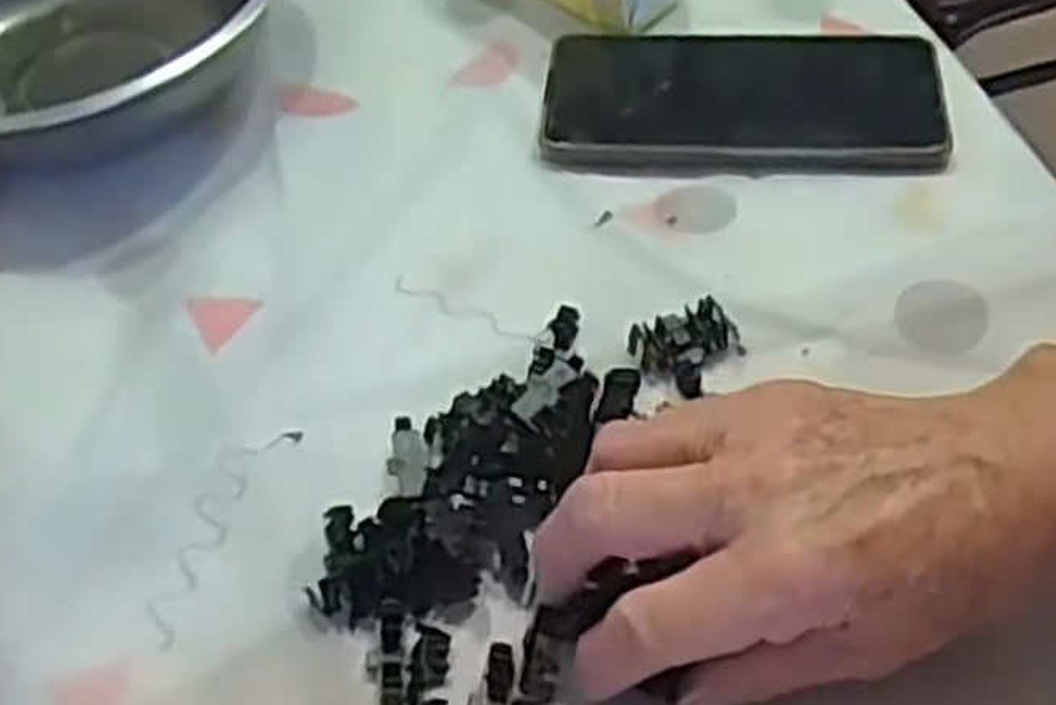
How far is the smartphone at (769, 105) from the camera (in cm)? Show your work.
Opposite edges: (541, 105), (946, 105)
Physical size across the view ~ 17.1 cm
Size in pixels = 946 - 541 = 405 px
Focal length ~ 1230 px
Distance = focal length * physical size / size in pixels = 1230 * 17.1 / 405 = 51.9 cm
